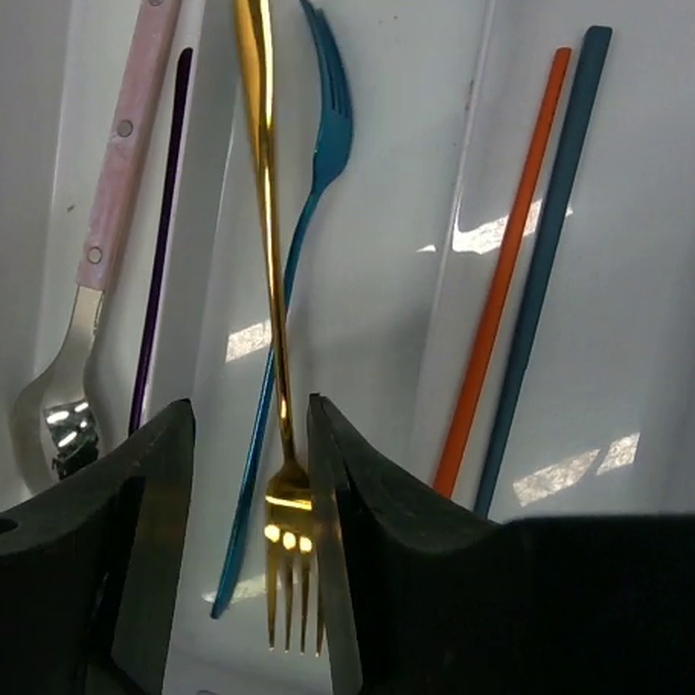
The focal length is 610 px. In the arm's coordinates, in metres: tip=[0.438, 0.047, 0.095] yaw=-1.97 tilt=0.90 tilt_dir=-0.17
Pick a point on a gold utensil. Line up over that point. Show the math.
Gold utensil: pixel (287, 497)
Where the gripper would land: (305, 387)
Gap right in the picture ≈ -0.006 m
Gap up in the picture ≈ -0.037 m
Picture right, in the arm's axes = (cos(yaw), sin(yaw)) = (cos(-1.97), sin(-1.97)) = (-0.389, -0.921)
Picture up, in the arm's axes = (-sin(yaw), cos(yaw)) = (0.921, -0.389)
Move = gap right * picture right + gap up * picture up = -0.006 * (-0.389, -0.921) + (-0.037) * (0.921, -0.389) = (-0.032, 0.020) m
Target = tip + move = (0.438, 0.047) + (-0.032, 0.020) = (0.406, 0.067) m
Distance to move = sqrt((-0.032)^2 + 0.020^2) = 0.038 m
Lined up to begin with (within 0.02 m)? 0.038 >= 0.02, so no
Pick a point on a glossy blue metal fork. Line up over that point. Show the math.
Glossy blue metal fork: pixel (334, 139)
Where the gripper would land: (305, 387)
Gap right in the picture ≈ 0.013 m
Gap up in the picture ≈ 0.080 m
Picture right, in the arm's axes = (cos(yaw), sin(yaw)) = (cos(-1.97), sin(-1.97)) = (-0.389, -0.921)
Picture up, in the arm's axes = (-sin(yaw), cos(yaw)) = (0.921, -0.389)
Move = gap right * picture right + gap up * picture up = 0.013 * (-0.389, -0.921) + 0.080 * (0.921, -0.389) = (0.069, -0.043) m
Target = tip + move = (0.438, 0.047) + (0.069, -0.043) = (0.507, 0.004) m
Distance to move = sqrt(0.069^2 + (-0.043)^2) = 0.081 m
Lined up to begin with (within 0.02 m)? 0.081 >= 0.02, so no
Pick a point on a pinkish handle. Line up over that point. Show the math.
Pinkish handle: pixel (148, 55)
Where the gripper would land: (305, 387)
Gap right in the picture ≈ -0.051 m
Gap up in the picture ≈ 0.115 m
Picture right, in the arm's axes = (cos(yaw), sin(yaw)) = (cos(-1.97), sin(-1.97)) = (-0.389, -0.921)
Picture up, in the arm's axes = (-sin(yaw), cos(yaw)) = (0.921, -0.389)
Move = gap right * picture right + gap up * picture up = -0.051 * (-0.389, -0.921) + 0.115 * (0.921, -0.389) = (0.126, 0.002) m
Target = tip + move = (0.438, 0.047) + (0.126, 0.002) = (0.564, 0.049) m
Distance to move = sqrt(0.126^2 + 0.002^2) = 0.126 m
Lined up to begin with (within 0.02 m)? 0.126 >= 0.02, so no
